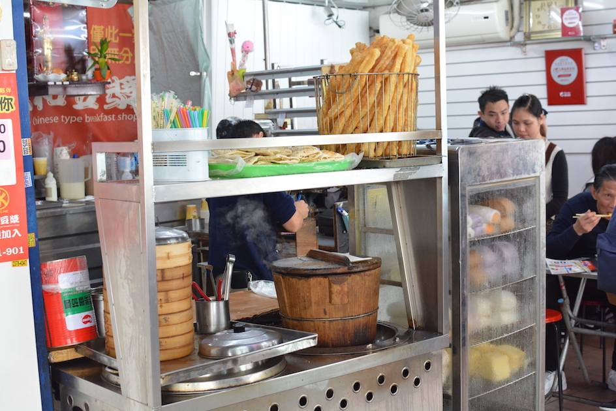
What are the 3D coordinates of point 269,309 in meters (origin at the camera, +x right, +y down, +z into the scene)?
(-0.15, 0.39, 2.33)

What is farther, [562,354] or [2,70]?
[562,354]

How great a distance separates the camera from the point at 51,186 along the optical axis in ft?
15.0

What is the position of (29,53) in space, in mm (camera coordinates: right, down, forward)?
(-2091, -1145, 4656)

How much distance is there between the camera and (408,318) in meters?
2.16

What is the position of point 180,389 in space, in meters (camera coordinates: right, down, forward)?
(-0.32, 0.46, 1.55)

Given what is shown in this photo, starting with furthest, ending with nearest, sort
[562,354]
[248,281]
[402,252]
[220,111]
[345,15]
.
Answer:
[345,15], [220,111], [562,354], [248,281], [402,252]

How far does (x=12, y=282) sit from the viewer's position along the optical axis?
5.40 feet

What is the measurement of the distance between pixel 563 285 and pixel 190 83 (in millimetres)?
3824

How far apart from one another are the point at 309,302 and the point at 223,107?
16.0 ft

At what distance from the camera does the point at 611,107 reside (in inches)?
256

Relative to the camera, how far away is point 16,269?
1.65 metres

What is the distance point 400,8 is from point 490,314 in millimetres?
5106

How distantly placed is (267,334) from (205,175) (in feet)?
1.52

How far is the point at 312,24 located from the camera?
746 cm

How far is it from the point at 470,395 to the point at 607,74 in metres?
5.36

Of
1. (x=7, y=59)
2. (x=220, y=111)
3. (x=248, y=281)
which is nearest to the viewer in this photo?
(x=7, y=59)

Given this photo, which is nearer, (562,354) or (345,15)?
(562,354)

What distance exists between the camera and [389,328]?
214 centimetres

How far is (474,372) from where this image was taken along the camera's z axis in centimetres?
225

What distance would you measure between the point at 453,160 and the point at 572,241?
219cm

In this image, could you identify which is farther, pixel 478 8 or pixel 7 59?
pixel 478 8

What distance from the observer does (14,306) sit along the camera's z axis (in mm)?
1646
